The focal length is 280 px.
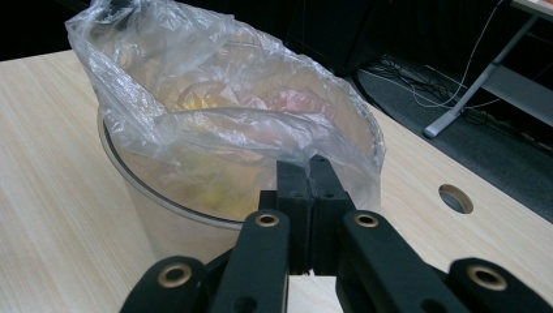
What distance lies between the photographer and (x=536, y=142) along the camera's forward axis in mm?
1765

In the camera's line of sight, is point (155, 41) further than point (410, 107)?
No

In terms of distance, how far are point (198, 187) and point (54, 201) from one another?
0.745 feet

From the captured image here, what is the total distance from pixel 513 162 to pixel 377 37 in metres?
1.085

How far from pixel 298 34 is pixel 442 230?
5.496ft

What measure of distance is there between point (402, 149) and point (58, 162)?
1.485 ft

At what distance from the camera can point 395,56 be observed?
2.134 meters

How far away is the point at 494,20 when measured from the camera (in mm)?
1552

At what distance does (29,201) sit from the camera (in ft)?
0.862

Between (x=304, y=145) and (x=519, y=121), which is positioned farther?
(x=519, y=121)

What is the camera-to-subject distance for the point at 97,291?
22.5 cm

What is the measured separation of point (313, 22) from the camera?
5.496 ft

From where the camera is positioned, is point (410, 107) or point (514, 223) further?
point (410, 107)

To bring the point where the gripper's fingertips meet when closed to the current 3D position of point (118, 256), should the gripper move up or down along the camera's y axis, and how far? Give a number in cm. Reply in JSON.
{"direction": "down", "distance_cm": 7.8}

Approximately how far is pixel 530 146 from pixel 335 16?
4.869 feet

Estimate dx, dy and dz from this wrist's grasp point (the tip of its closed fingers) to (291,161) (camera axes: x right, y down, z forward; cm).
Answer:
(-0.2, -0.7, 0.9)

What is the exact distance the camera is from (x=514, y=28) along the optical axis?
58.86 inches

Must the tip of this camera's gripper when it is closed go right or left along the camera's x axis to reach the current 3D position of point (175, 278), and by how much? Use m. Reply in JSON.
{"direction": "left", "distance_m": 0.030}

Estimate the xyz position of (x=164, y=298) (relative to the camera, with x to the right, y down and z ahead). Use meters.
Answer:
(-0.020, 0.026, 0.051)

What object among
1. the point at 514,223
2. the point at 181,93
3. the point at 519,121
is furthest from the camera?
the point at 519,121

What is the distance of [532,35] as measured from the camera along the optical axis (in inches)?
55.46

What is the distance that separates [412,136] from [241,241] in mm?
475

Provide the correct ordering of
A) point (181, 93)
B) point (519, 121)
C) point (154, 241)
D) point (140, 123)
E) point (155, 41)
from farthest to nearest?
point (519, 121) → point (154, 241) → point (181, 93) → point (155, 41) → point (140, 123)

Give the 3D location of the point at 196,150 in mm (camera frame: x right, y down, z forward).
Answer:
(-33, -3, 117)

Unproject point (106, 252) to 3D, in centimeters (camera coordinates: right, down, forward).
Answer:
(-14.8, 8.3, 24.6)

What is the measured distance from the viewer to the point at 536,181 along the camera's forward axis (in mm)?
1544

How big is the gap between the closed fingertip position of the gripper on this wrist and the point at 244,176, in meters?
0.026
